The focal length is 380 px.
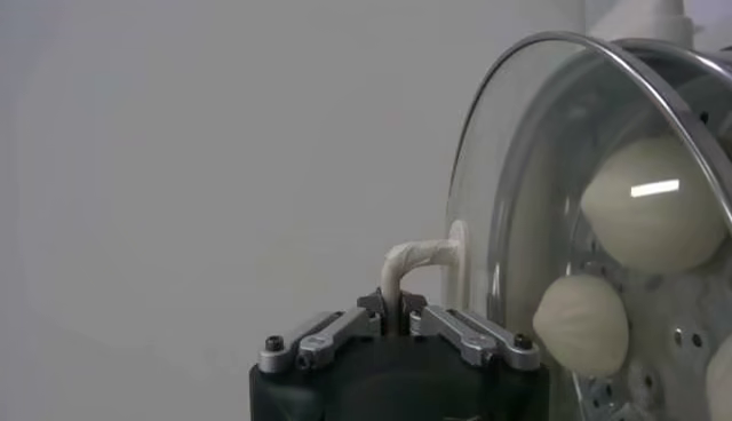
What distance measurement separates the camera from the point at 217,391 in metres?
0.48

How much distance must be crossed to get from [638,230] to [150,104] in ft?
1.95

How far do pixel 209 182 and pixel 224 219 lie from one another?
0.186 feet

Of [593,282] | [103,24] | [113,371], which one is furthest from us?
[103,24]

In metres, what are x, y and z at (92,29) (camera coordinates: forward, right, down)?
(0.551, -0.409, -0.270)

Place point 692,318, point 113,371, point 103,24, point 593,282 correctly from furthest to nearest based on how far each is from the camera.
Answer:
point 103,24
point 113,371
point 593,282
point 692,318

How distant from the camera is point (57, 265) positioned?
496 millimetres

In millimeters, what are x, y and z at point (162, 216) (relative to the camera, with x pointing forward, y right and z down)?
(514, -281, 6)

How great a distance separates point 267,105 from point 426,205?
0.897 feet

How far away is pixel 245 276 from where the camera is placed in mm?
502

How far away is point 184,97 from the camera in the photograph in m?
0.54

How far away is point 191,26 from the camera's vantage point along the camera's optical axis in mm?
558

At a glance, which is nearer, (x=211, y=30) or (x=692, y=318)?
(x=692, y=318)

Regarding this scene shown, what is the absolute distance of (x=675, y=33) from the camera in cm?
18.9

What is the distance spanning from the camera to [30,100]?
52.8 cm

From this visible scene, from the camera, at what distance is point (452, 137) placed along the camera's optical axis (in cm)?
55.0

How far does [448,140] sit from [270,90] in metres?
0.27

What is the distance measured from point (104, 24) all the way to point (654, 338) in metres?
0.75

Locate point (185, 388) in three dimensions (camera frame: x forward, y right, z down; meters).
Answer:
(0.478, -0.233, 0.226)

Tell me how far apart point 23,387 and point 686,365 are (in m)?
0.68

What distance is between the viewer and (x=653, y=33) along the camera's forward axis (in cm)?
20.8

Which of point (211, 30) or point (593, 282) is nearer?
point (593, 282)
